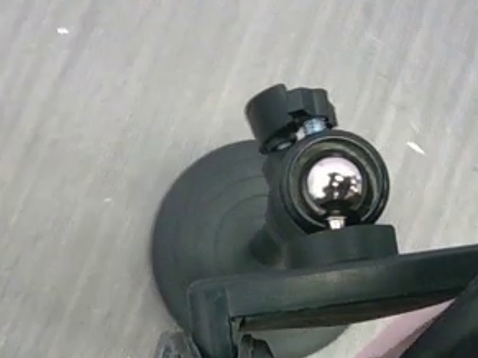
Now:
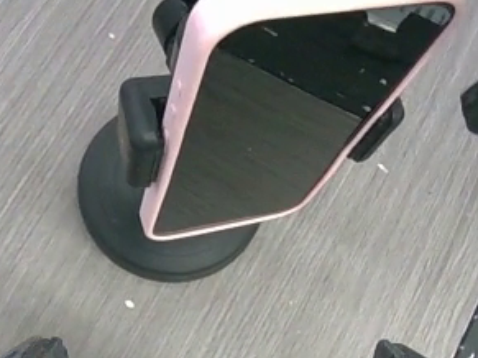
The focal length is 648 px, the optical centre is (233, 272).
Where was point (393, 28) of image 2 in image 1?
moved
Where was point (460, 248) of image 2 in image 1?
out of view
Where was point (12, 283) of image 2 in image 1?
out of view
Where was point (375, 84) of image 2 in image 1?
moved
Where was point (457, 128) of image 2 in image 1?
out of view
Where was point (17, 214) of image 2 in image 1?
out of view
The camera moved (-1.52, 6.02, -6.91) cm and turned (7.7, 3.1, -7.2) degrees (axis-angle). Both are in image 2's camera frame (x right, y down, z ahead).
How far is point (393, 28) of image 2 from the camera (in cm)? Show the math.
Match in image 1: it moved, so can't triangulate
Depth ≈ 16.7 cm
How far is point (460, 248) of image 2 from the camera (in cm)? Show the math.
Match in image 1: out of view, so can't triangulate
Depth ≈ 42.0 cm
